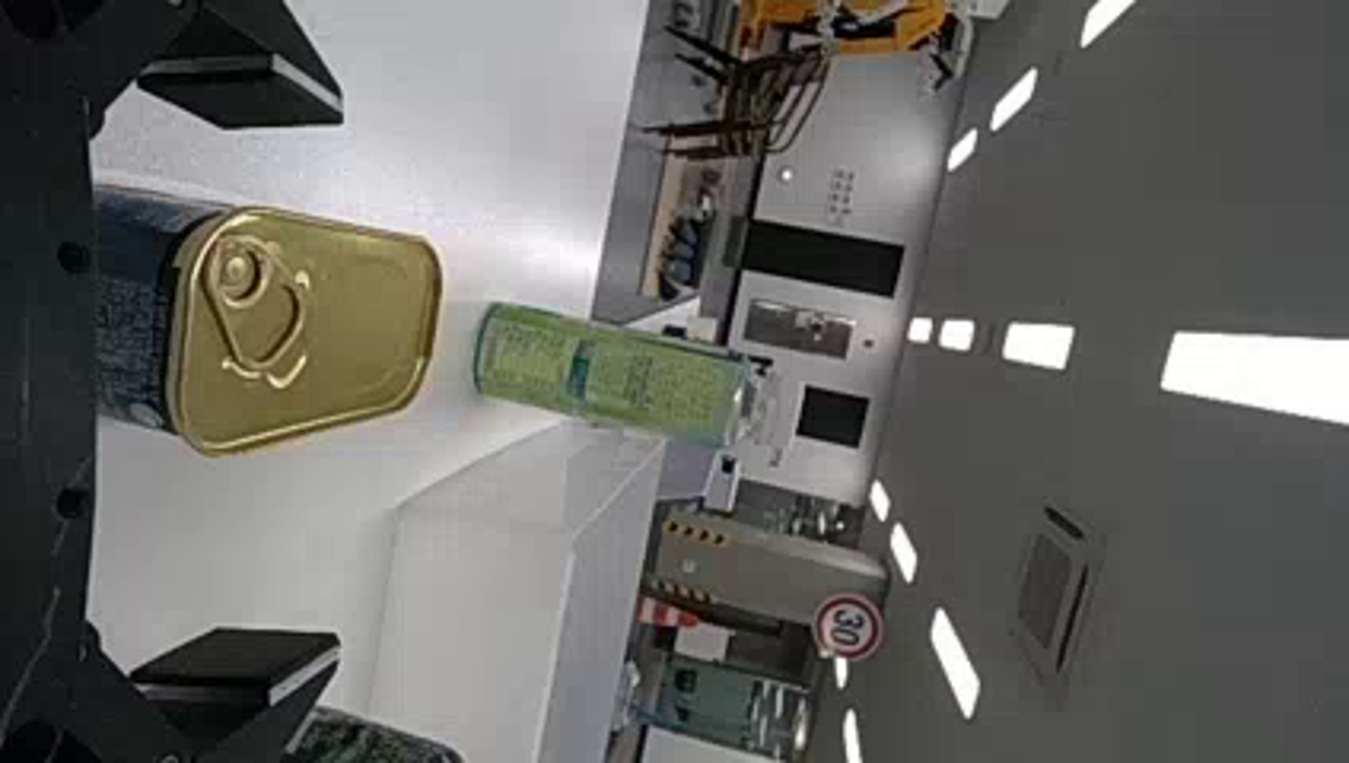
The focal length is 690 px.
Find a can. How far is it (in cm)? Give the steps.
Pixel: (268, 306)
Opposite edges: (240, 448), (273, 212)
Span in the image = √((273 - 240)² + (448 - 212)²) = 238 px
Real span ≈ 5.4 cm
Depth = focal length × real span / span in the image = 690 × 5.4 / 238 = 15.7 cm
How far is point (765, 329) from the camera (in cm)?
990.4
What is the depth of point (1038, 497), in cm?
441.0
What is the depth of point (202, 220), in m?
0.140
